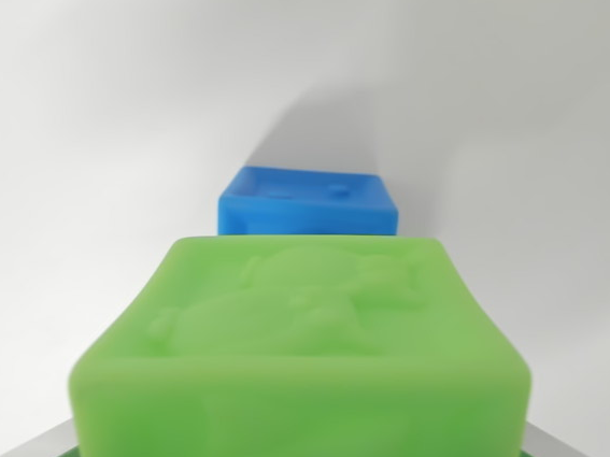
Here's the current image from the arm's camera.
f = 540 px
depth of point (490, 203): 21 cm.
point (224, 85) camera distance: 20 cm.
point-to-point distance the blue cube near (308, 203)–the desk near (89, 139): 10 cm.
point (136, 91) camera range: 20 cm.
